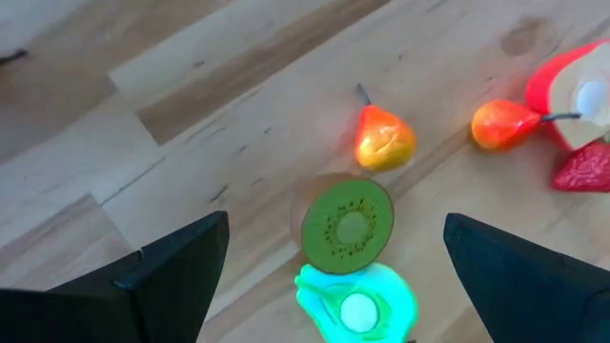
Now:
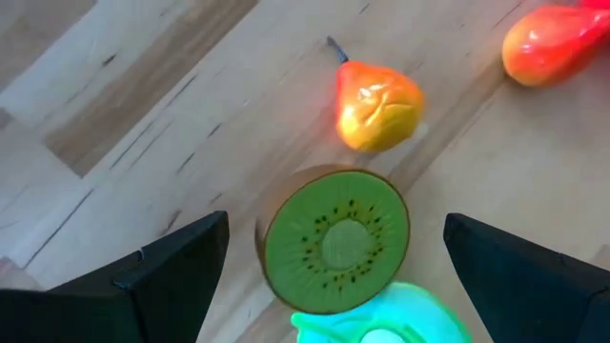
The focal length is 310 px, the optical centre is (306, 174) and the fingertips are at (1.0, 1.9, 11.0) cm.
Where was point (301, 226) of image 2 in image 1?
[329, 209]
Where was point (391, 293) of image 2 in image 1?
[371, 270]
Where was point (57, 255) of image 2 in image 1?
[128, 201]
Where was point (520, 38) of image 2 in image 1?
[484, 116]
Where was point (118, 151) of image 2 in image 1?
[191, 132]
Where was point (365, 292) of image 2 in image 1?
[356, 263]
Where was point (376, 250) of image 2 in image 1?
[369, 236]
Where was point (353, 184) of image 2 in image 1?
[364, 189]
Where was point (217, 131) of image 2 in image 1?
[268, 132]
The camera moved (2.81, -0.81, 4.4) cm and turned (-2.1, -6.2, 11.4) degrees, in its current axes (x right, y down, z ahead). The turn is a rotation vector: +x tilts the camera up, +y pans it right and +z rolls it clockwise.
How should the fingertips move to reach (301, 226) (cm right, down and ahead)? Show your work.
In image 1: (329, 209)
Lens distortion: small
Without the rotation = (329, 209) rotated by (2.1, 6.2, -11.4) degrees = (368, 189)
Parallax in x = 368 - 301 = 67 px
Pixels from centre = 368 - 306 = 62 px
Depth = (focal length * move right - pixels from centre * move ahead) / parallax = (310 * 2.81 - 62 * 4.4) / 67 = (871.1 - 272.8) / 67 = 598.3 / 67 = 8.9 cm
Right of the camera = (x - centre x) * depth / focal length = (301 - 306) * 8.9 / 310 = -0.1 cm
Down from the camera = (y - centre y) * depth / focal length = (226 - 174) * 8.9 / 310 = 1.5 cm
From the fingertips = (right, down, depth) - fingertips = (-0.1, 1.5, 8.9) - (1.0, 1.9, 11.0) = (-1.1, -0.4, -2.1) cm
Between the fingers? maybe
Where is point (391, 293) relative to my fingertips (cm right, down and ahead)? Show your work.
In image 1: (371, 270)
Lens distortion: small
Without the rotation = (371, 270) rotated by (2.1, 6.2, -11.4) degrees = (423, 242)
Parallax in y = 242 - 293 = -51 px
Pixels from centre = 242 - 174 = 68 px
Depth = (focal length * move down - pixels from centre * move ahead) / parallax = (310 * (-0.81) - 68 * 4.4) / (-51) = (-251.1 - 299.2) / (-51) = -550.3 / (-51) = 10.8 cm
Right of the camera = (x - centre x) * depth / focal length = (391 - 306) * 10.8 / 310 = 3.0 cm
Down from the camera = (y - centre y) * depth / focal length = (293 - 174) * 10.8 / 310 = 4.1 cm
From the fingertips = (right, down, depth) - fingertips = (3.0, 4.1, 10.8) - (1.0, 1.9, 11.0) = (2.0, 2.2, -0.2) cm
Between the fingers? no
